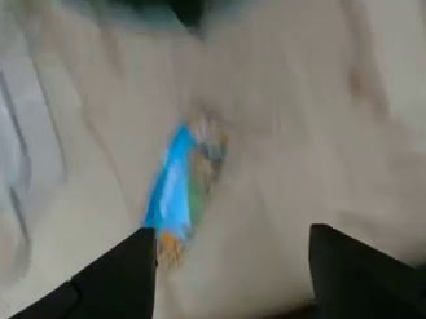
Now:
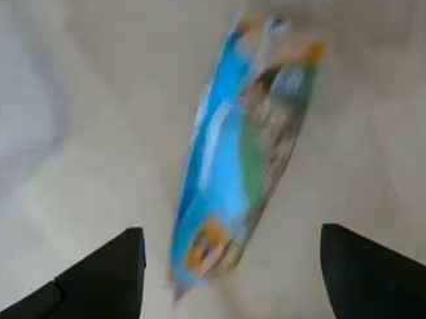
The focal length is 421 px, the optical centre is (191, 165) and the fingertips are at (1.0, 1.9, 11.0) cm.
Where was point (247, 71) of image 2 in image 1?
[192, 143]
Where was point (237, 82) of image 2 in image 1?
[185, 148]
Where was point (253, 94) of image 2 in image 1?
[195, 156]
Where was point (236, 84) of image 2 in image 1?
[184, 149]
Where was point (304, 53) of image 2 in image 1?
[222, 137]
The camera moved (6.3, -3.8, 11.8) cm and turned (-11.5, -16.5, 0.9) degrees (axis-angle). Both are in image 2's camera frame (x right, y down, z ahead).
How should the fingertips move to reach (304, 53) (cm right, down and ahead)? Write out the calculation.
In image 1: (222, 137)
Lens distortion: small
Without the rotation = (222, 137) rotated by (11.5, 16.5, -0.9) degrees = (353, 43)
Disparity in x = 353 - 304 = 49 px
Pixels from centre = 353 - 191 = 162 px
Depth = (focal length · move right - pixels from centre · move ahead) / disparity = (421 · 6.3 - 162 · 11.8) / 49 = (2652.3 - 1911.6) / 49 = 740.7 / 49 = 15.1 cm
Right of the camera = (x - centre x) · depth / focal length = (304 - 191) · 15.1 / 421 = 4.1 cm
Down from the camera = (y - centre y) · depth / focal length = (53 - 165) · 15.1 / 421 = -4.0 cm
From the fingertips = (right, down, depth) - fingertips = (4.1, -4.0, 15.1) - (1.0, 1.9, 11.0) = (3.1, -5.9, 4.1) cm
Would closing now pinch that exact spot? no
